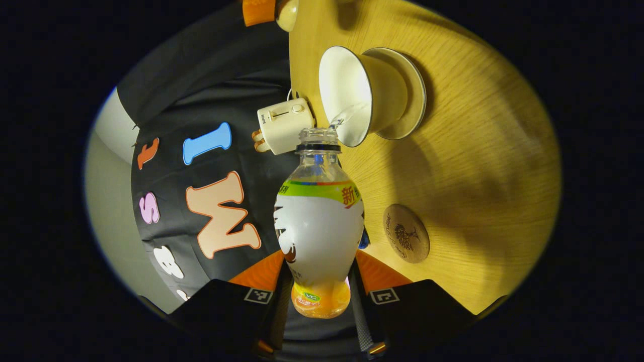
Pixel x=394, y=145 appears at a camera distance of 20.6 cm.
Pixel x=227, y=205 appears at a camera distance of 66.5 cm.
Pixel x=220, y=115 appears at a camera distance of 72.5 cm.
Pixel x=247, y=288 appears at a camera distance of 6.9 cm.
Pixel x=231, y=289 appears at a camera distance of 6.3 cm.
